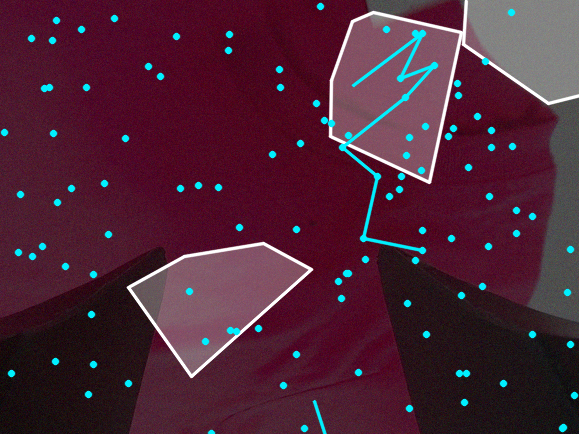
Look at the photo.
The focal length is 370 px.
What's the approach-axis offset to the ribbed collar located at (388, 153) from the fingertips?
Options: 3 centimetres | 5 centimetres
5 centimetres
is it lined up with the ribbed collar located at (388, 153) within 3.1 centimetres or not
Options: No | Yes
No
